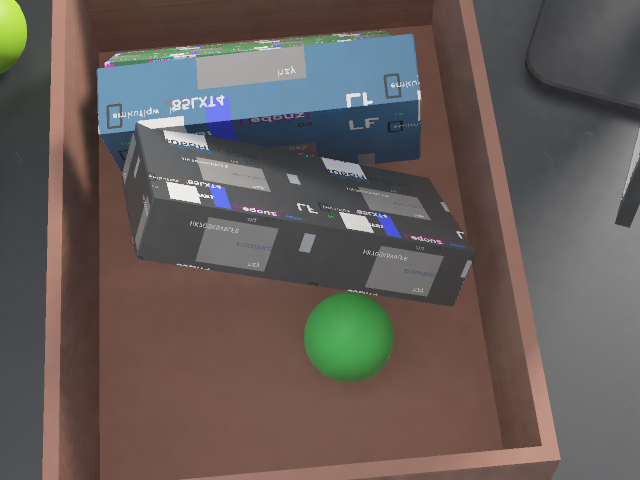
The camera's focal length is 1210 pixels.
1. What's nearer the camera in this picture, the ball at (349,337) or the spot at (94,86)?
The ball at (349,337).
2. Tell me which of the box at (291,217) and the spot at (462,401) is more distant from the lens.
The spot at (462,401).
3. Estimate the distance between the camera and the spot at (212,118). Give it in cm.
67.0 cm.
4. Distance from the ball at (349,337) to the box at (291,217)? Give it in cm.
11.1 cm.
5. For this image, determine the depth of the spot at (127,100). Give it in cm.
67.7 cm.
